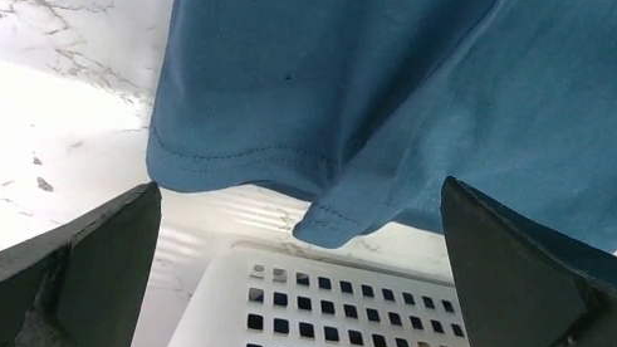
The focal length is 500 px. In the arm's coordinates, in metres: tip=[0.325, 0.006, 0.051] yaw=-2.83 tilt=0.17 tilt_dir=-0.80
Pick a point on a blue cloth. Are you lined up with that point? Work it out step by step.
Blue cloth: pixel (415, 5)
Spot straight below the gripper: (306, 117)
Error right in the picture ≈ 0.031 m
Error up in the picture ≈ 0.046 m
Picture right, in the arm's axes = (cos(yaw), sin(yaw)) = (cos(-2.83), sin(-2.83)) = (-0.952, -0.307)
Picture up, in the arm's axes = (-sin(yaw), cos(yaw)) = (0.307, -0.952)
Move = error right × picture right + error up × picture up = 0.031 × (-0.952, -0.307) + 0.046 × (0.307, -0.952) = (-0.015, -0.053) m
New position = tip + move = (0.325, 0.006) + (-0.015, -0.053) = (0.310, -0.047) m
Length of the move = √((-0.015)² + (-0.053)²) = 0.055 m
Lined up (within 0.02 m)? 0.055 ≥ 0.02, so no
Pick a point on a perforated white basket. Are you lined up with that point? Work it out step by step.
Perforated white basket: pixel (287, 342)
Spot straight below the gripper: (306, 117)
Error right in the picture ≈ -0.005 m
Error up in the picture ≈ -0.073 m
Picture right, in the arm's axes = (cos(yaw), sin(yaw)) = (cos(-2.83), sin(-2.83)) = (-0.952, -0.307)
Picture up, in the arm's axes = (-sin(yaw), cos(yaw)) = (0.307, -0.952)
Move = error right × picture right + error up × picture up = -0.005 × (-0.952, -0.307) + (-0.073) × (0.307, -0.952) = (-0.018, 0.071) m
New position = tip + move = (0.325, 0.006) + (-0.018, 0.071) = (0.307, 0.077) m
Length of the move = √((-0.018)² + 0.071²) = 0.073 m
Lined up (within 0.02 m)? 0.073 ≥ 0.02, so no
